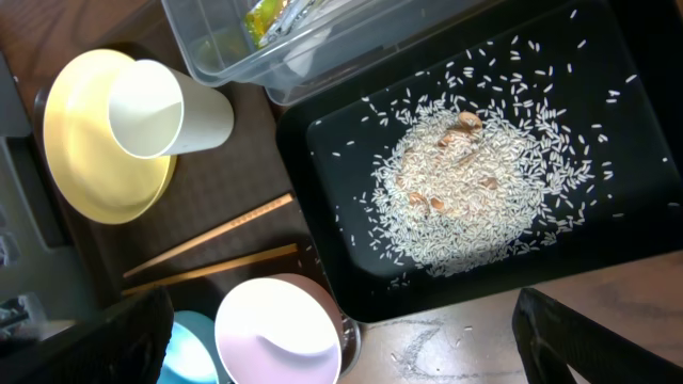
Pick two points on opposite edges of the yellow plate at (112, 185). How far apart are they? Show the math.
True span: about 18.1 cm
Edges: (69, 63), (135, 217)
Span in the image = sqrt((135 - 69)^2 + (217 - 63)^2) = 168 px
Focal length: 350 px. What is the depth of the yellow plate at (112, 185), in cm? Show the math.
Distance from the camera = focal length * true span / span in the image = 350 * 18.1 / 168 = 37.7 cm
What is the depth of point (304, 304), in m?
0.329
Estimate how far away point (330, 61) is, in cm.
28.7
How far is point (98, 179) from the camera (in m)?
0.396
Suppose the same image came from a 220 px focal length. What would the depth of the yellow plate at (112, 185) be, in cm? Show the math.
Distance from the camera = focal length * true span / span in the image = 220 * 18.1 / 168 = 23.7 cm
